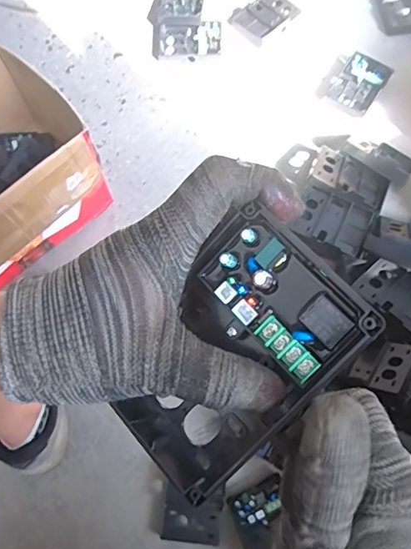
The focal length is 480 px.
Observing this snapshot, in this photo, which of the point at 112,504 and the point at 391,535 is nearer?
the point at 391,535

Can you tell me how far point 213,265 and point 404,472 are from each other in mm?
124

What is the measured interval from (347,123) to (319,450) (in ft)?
2.633

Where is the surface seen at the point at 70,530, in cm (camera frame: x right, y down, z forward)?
(-19.4, 36.8, 70.0)

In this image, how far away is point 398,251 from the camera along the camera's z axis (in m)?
0.732

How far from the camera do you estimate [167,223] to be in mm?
218

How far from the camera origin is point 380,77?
88.5cm

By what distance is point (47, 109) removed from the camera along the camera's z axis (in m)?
0.863

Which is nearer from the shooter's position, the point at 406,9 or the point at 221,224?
the point at 221,224

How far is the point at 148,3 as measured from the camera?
972 mm

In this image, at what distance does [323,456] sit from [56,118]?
84.5 centimetres

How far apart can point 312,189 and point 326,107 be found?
19.1 centimetres

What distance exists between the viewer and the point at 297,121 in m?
0.883

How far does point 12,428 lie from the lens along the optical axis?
23.99 inches

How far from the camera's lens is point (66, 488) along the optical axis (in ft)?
2.363

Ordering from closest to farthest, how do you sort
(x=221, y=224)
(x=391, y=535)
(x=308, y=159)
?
(x=391, y=535), (x=221, y=224), (x=308, y=159)

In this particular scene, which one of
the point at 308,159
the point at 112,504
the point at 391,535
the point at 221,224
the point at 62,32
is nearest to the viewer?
the point at 391,535

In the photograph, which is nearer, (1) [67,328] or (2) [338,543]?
(2) [338,543]

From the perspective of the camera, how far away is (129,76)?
92.7 cm

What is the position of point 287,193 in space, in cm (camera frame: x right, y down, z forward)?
(3.8, -3.8, 22.4)

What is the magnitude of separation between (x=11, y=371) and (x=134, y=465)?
1.878 feet

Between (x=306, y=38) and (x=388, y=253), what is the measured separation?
466 millimetres

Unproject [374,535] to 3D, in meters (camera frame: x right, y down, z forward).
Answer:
(0.066, 0.101, 0.183)
